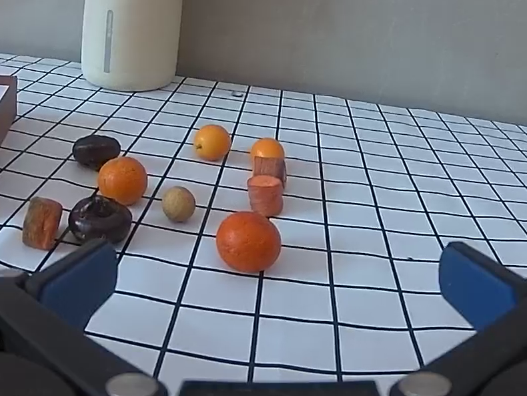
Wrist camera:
To grasp the large orange @ (x=249, y=241), what opening width is needed? Measure in metres.
about 0.041m
Which is closest to the camera between the large orange @ (x=249, y=241) and the dark oval fruit @ (x=93, y=151)?
the large orange
